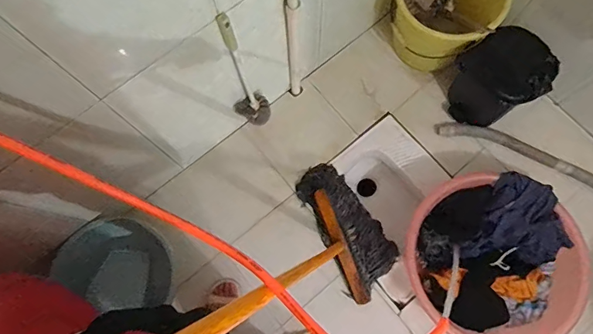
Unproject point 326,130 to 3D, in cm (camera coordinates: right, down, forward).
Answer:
(10.7, -13.2, 148.6)

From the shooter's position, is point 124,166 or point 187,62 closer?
point 187,62

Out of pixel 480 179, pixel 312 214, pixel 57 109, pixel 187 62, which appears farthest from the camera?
pixel 312 214

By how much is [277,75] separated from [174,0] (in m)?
0.598

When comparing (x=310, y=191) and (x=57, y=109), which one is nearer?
(x=57, y=109)

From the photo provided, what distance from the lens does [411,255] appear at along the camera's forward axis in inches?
49.90

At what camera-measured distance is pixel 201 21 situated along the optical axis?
87.8 centimetres

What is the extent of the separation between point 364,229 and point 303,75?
0.585m

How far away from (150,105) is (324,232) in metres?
0.700

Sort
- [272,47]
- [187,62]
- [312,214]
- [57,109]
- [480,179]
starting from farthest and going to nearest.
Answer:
[312,214]
[480,179]
[272,47]
[187,62]
[57,109]

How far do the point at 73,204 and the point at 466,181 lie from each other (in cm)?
117.8

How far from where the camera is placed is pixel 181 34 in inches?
34.34

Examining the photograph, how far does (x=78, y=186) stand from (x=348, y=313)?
35.73 inches

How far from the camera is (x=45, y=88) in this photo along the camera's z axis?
0.764 meters

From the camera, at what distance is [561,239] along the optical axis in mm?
1240

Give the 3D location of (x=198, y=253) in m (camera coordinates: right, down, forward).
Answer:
(-0.335, 0.294, 1.421)

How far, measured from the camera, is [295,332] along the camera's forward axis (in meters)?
1.338

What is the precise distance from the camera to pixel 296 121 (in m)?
1.505

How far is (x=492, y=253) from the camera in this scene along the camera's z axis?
50.70 inches

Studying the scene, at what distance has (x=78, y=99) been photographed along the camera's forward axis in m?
0.836

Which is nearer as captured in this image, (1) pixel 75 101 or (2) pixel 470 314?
(1) pixel 75 101

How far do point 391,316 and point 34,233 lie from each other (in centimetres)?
109.6

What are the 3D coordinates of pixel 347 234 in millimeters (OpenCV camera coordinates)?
(168, 221, 1369)
